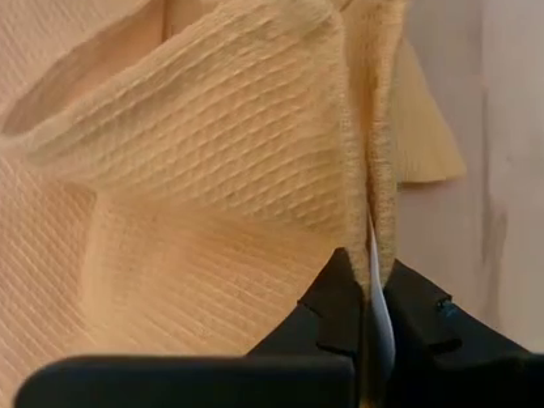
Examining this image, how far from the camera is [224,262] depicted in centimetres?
17.7

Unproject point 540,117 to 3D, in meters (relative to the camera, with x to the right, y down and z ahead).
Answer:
(0.155, -0.050, 0.227)

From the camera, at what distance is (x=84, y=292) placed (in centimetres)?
19.3

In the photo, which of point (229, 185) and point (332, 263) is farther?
point (229, 185)

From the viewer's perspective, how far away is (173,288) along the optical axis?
18.0 centimetres

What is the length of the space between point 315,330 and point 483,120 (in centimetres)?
20.6

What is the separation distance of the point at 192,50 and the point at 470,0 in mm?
198

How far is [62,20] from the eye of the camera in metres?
0.21

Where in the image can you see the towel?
[351,224]

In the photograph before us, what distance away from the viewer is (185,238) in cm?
18.5

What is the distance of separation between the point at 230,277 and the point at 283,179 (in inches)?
2.40

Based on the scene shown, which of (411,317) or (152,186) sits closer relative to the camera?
(411,317)

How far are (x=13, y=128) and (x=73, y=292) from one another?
75 mm

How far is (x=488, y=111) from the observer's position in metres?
0.23

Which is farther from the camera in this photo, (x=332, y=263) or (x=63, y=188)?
(x=63, y=188)

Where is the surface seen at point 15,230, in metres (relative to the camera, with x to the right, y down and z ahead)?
(-0.111, 0.012, 0.197)

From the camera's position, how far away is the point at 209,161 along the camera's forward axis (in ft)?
0.44

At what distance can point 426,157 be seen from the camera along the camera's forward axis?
0.708ft
